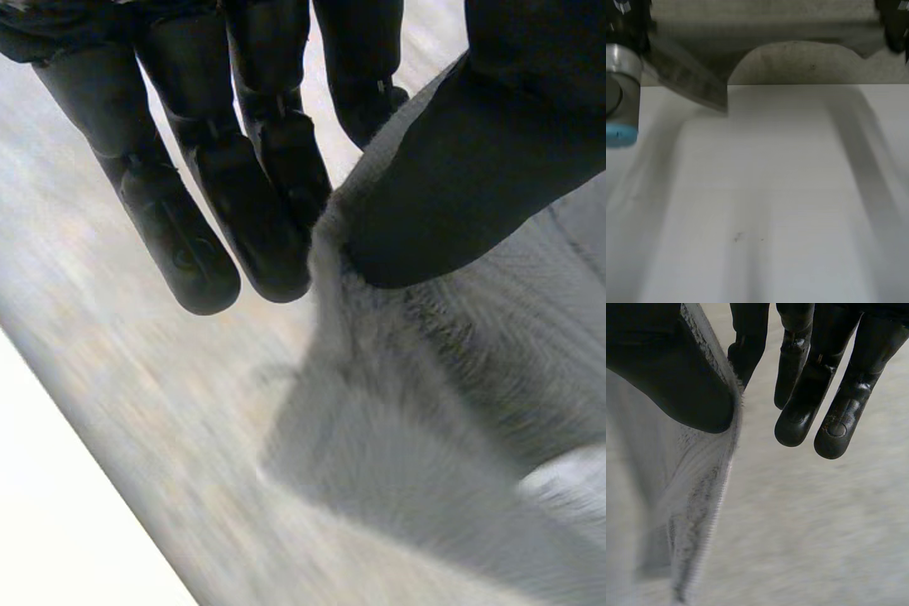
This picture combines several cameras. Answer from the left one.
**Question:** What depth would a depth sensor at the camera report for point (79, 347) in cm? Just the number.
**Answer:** 61.8

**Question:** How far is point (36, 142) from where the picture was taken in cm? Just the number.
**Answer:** 68.0

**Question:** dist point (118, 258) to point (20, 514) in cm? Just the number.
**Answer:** 31.2

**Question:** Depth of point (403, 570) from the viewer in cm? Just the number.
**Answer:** 48.8

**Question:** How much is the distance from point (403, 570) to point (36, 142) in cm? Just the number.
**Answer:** 69.0

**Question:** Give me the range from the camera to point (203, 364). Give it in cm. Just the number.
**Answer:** 57.5

